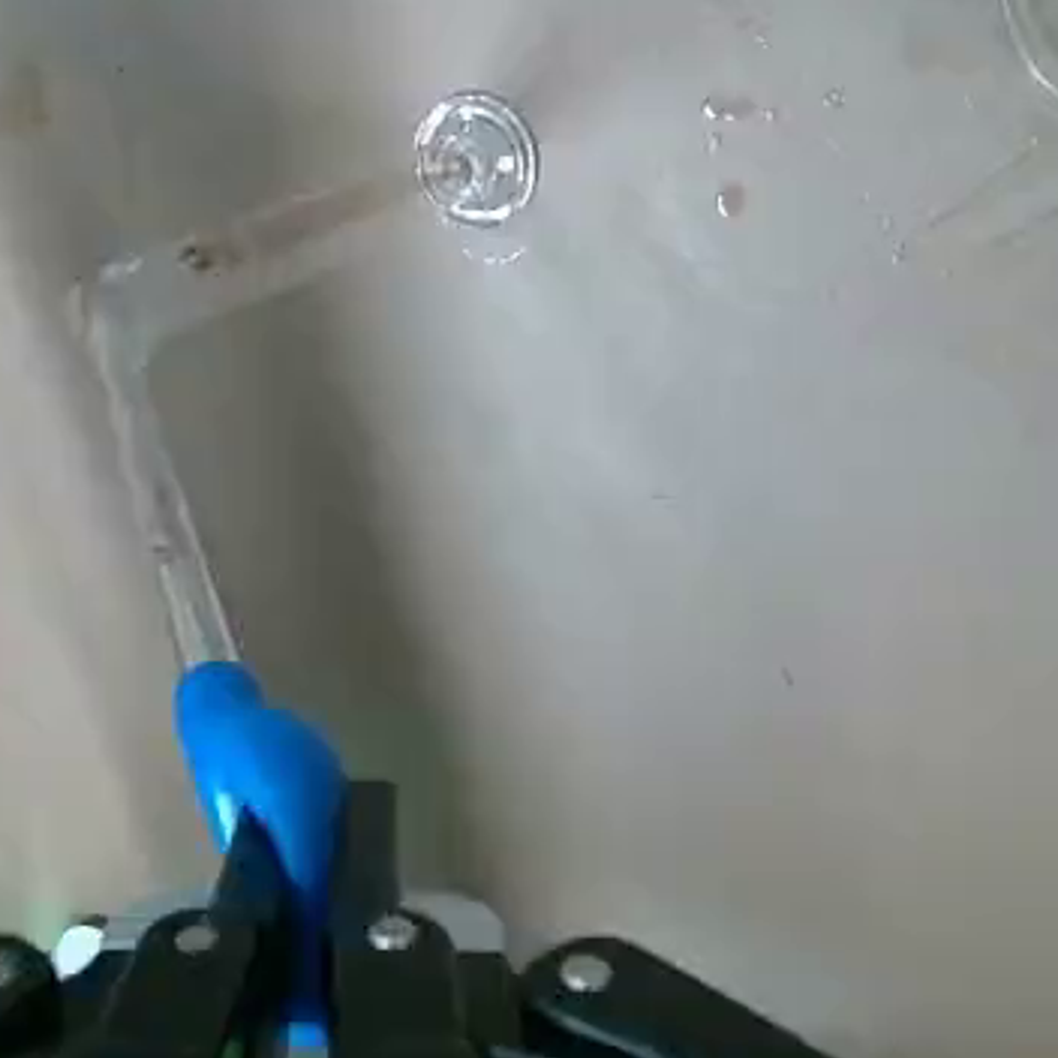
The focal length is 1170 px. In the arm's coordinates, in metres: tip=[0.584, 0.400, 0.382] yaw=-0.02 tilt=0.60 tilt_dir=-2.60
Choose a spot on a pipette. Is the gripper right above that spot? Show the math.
Pipette: pixel (211, 692)
Spot straight below the gripper: (862, 213)
Gap right in the image ≈ -0.013 m
Gap up in the image ≈ 0.022 m (as if seen from straight overhead; perspective puts the point's pixel below the landing spot)
Image right, in the arm's axes = (cos(yaw), sin(yaw)) = (cos(-0.02), sin(-0.02)) = (1.000, -0.020)
Image up, in the arm's axes = (-sin(yaw), cos(yaw)) = (0.020, 1.000)
Move = gap right · image right + gap up · image up = -0.013 · (1.000, -0.020) + 0.022 · (0.020, 1.000) = (-0.013, 0.022) m
Target = tip + move = (0.584, 0.400) + (-0.013, 0.022) = (0.571, 0.422) m
Distance to move = √((-0.013)² + 0.022²) = 0.026 m
Lined up (within 0.02 m)? 0.026 ≥ 0.02, so no
